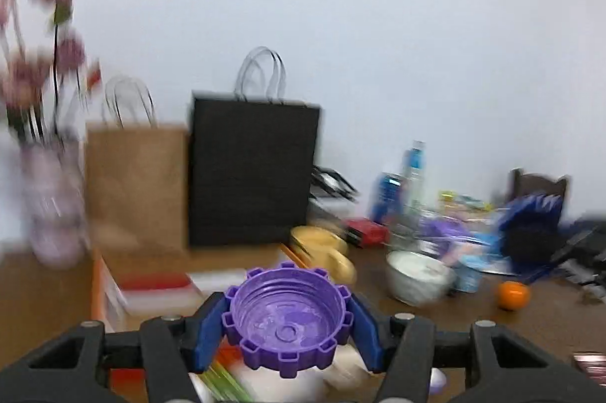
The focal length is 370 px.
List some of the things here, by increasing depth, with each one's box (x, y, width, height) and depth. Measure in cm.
- flower vase: [21, 137, 66, 132]; 57.4 cm
- white bowl: [386, 251, 68, 56]; 62.4 cm
- orange fruit: [497, 281, 33, 30]; 64.0 cm
- brown paper bag: [85, 125, 103, 126]; 67.9 cm
- yellow mug: [291, 226, 65, 58]; 68.8 cm
- black paper bag: [189, 96, 132, 150]; 71.1 cm
- red package: [345, 218, 43, 30]; 87.8 cm
- blue can: [369, 173, 33, 52]; 94.6 cm
- clear plastic bottle: [405, 141, 20, 73]; 96.1 cm

